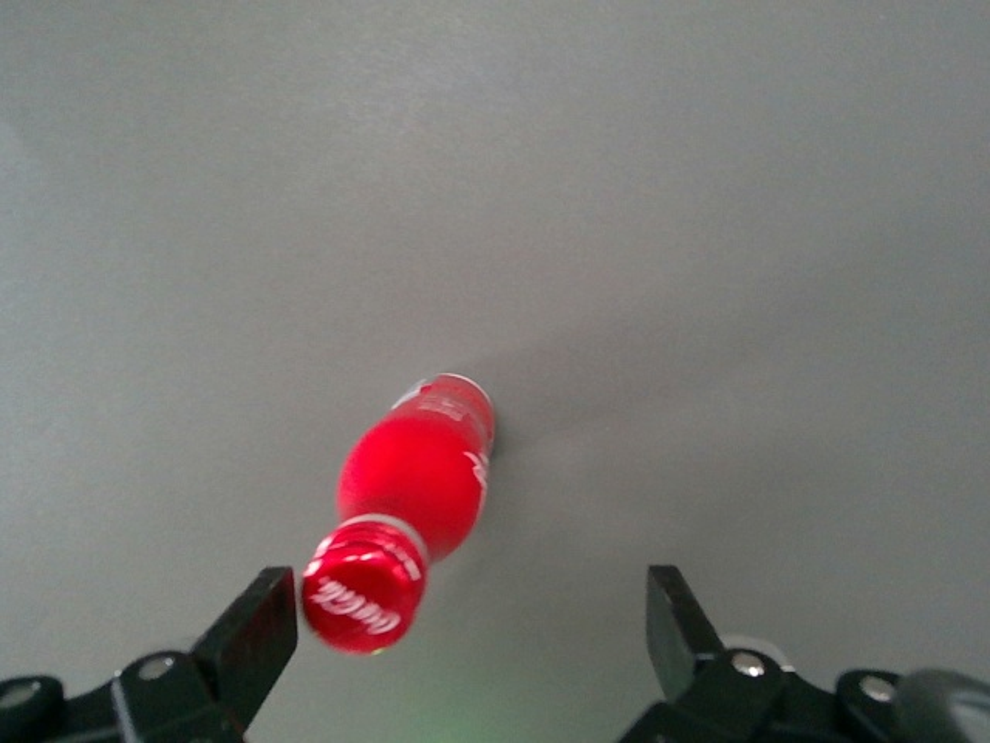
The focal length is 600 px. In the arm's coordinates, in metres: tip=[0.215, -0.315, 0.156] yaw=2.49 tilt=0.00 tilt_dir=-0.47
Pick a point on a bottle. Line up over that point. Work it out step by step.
Bottle: pixel (413, 475)
Where the gripper would land: (470, 539)
Offset right in the image ≈ -0.016 m
Offset up in the image ≈ 0.021 m
Image right, in the arm's axes = (cos(yaw), sin(yaw)) = (cos(2.49), sin(2.49)) = (-0.795, 0.606)
Image up, in the arm's axes = (-sin(yaw), cos(yaw)) = (-0.606, -0.795)
Move = offset right × image right + offset up × image up = -0.016 × (-0.795, 0.606) + 0.021 × (-0.606, -0.795) = (0.000, -0.026) m
Goal = tip + move = (0.215, -0.315) + (0.000, -0.026) = (0.215, -0.341) m
Length of the move = √(0.000² + (-0.026)²) = 0.026 m
Lined up before the move (within 0.02 m)? 0.026 ≥ 0.02, so no
